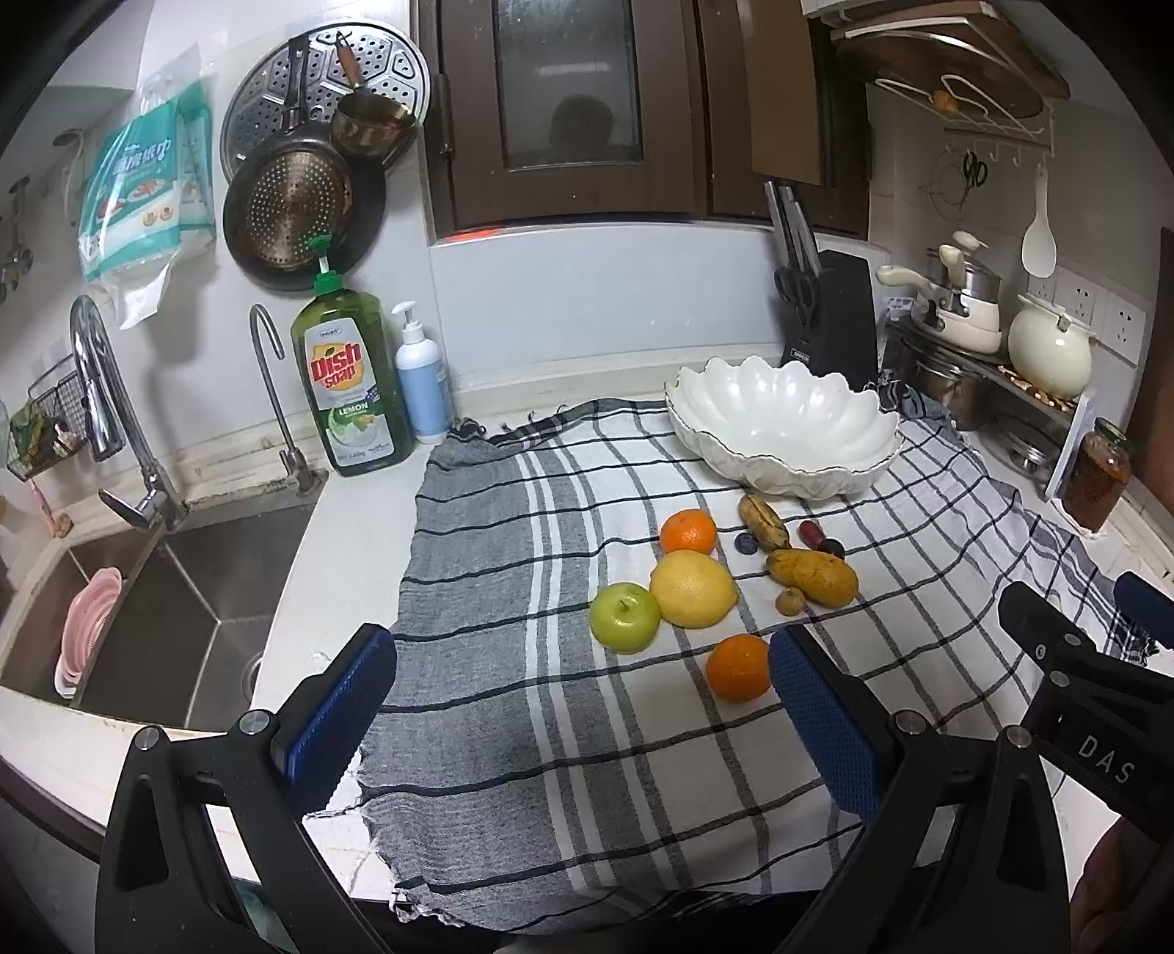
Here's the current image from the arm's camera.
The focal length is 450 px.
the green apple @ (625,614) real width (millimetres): 47
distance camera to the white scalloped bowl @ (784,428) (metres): 0.54
